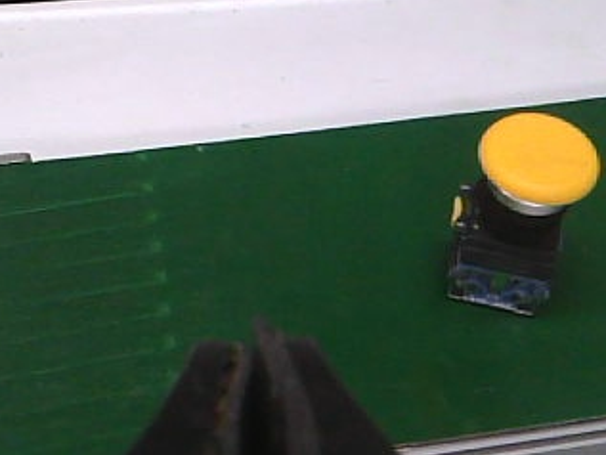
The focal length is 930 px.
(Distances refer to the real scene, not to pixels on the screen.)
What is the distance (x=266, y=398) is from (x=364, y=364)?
0.239m

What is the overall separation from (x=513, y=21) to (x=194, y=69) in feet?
0.638

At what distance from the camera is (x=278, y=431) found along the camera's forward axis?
10.1cm

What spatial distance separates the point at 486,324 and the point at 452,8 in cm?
27.2

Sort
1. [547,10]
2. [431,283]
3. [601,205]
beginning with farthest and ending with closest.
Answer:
[547,10], [601,205], [431,283]

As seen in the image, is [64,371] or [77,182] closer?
[64,371]

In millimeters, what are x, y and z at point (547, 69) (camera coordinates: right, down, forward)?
(139, -90, 543)

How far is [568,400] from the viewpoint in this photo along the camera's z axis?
343mm

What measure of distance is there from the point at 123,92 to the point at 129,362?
21.5 cm

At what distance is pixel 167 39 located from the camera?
539 mm

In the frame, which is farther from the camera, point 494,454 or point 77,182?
point 77,182

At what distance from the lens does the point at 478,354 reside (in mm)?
351

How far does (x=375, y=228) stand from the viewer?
0.382 meters

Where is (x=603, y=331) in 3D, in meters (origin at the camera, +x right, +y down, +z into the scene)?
(0.111, 0.038, 0.360)

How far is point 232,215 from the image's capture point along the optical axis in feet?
1.252

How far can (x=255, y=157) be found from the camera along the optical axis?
40.0 centimetres

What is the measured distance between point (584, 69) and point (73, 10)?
0.982 feet

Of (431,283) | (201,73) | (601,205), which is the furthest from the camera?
(201,73)

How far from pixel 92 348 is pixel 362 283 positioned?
105 mm

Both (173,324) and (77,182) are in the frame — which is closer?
(173,324)

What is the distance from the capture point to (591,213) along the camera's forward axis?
394 mm

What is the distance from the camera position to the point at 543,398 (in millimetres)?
343

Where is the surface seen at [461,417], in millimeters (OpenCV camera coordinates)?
(55, 66, 336)
